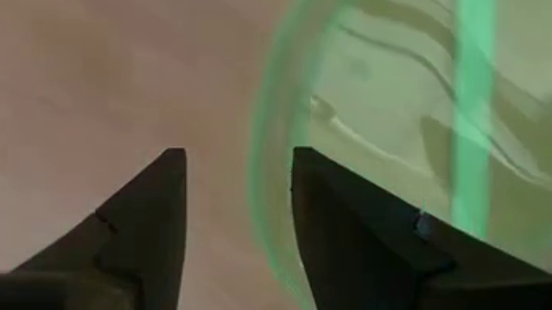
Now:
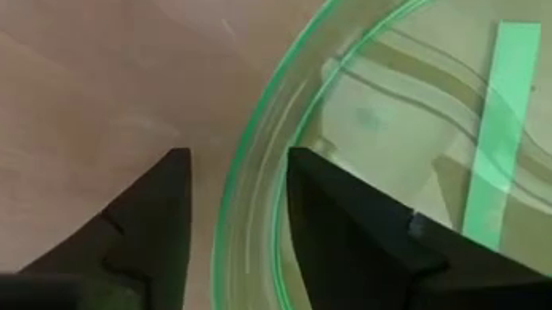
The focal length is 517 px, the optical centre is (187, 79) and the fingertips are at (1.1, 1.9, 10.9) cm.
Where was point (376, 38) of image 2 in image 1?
out of view
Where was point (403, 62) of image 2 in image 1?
[392, 10]
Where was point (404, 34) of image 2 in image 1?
out of view
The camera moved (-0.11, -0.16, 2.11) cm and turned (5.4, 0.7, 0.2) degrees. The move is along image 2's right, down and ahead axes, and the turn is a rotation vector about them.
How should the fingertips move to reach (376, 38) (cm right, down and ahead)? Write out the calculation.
In image 1: out of view, so can't triangulate
Depth: about 11.5 cm
Right of the camera = (x - centre x) * depth / focal length = (376 - 187) * 11.5 / 517 = 4.2 cm
Down from the camera = (y - centre y) * depth / focal length = (38 - 79) * 11.5 / 517 = -0.9 cm
From the fingertips = (right, down, depth) - fingertips = (4.2, -0.9, 11.5) - (1.1, 1.9, 10.9) = (3.1, -2.8, 0.6) cm
If I closed now, would that point be between the fingertips? no
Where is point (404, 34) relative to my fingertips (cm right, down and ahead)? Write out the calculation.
In image 1: out of view, so can't triangulate
Depth: about 11.7 cm
Right of the camera = (x - centre x) * depth / focal length = (404 - 187) * 11.7 / 517 = 4.9 cm
Down from the camera = (y - centre y) * depth / focal length = (34 - 79) * 11.7 / 517 = -1.0 cm
From the fingertips = (right, down, depth) - fingertips = (4.9, -1.0, 11.7) - (1.1, 1.9, 10.9) = (3.8, -2.9, 0.8) cm
If I closed now, would that point be between the fingertips? no
